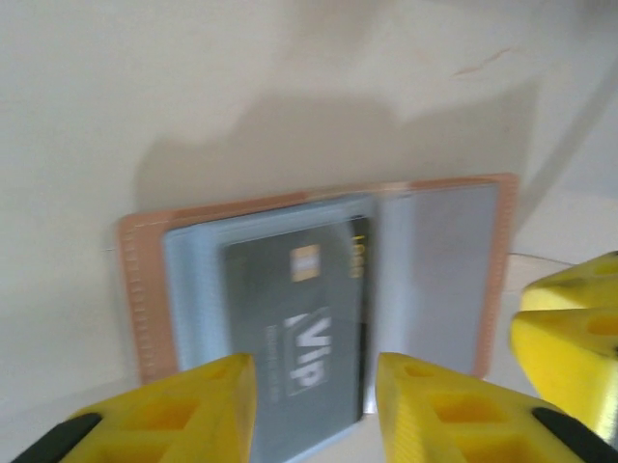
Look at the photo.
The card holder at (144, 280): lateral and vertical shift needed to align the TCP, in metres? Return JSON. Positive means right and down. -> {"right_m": -0.047, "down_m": -0.015}
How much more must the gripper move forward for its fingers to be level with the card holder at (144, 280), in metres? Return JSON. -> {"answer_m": 0.018}
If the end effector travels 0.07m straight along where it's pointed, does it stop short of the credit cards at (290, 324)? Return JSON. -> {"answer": false}
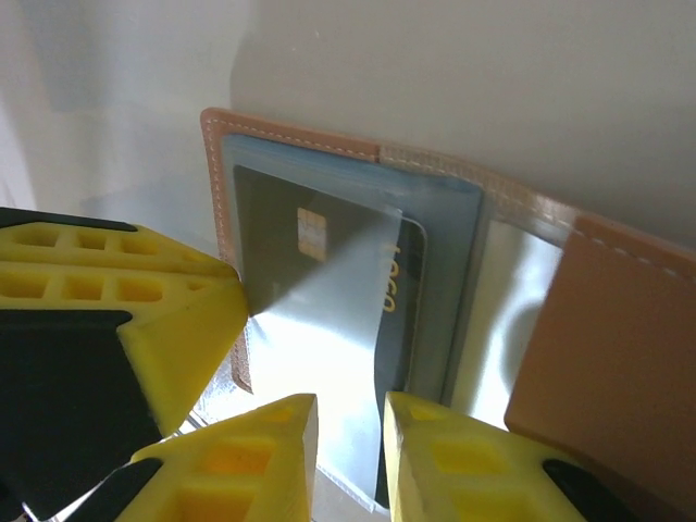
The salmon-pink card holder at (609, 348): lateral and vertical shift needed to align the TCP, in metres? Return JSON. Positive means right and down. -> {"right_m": 0.038, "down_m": -0.032}
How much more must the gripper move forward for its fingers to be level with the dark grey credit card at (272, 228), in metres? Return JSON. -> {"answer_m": 0.030}
